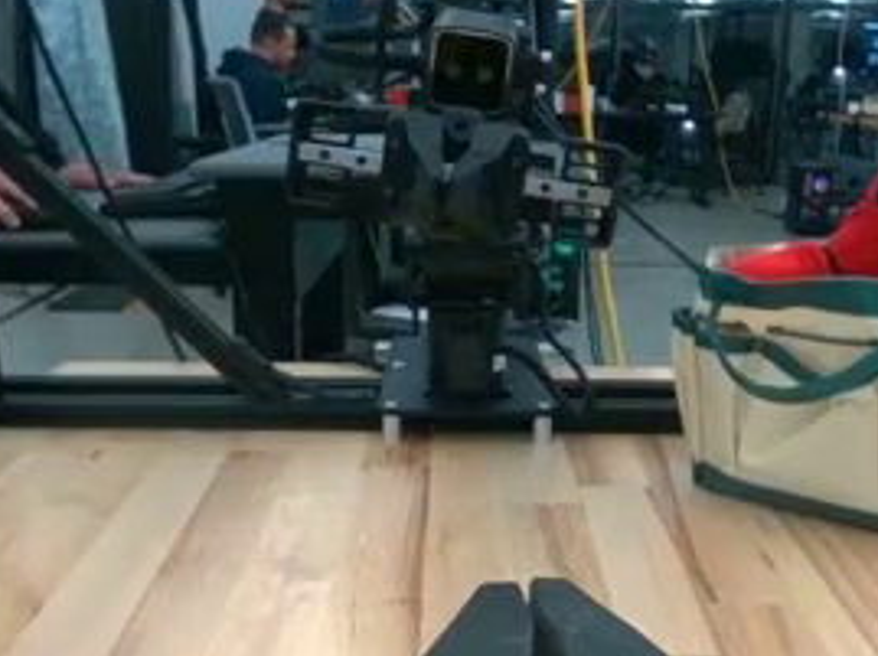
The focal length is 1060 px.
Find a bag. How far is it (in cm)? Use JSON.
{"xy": [860, 383], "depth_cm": 55.8}
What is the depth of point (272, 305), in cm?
125.8
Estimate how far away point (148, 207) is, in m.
1.344
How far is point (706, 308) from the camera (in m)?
0.623
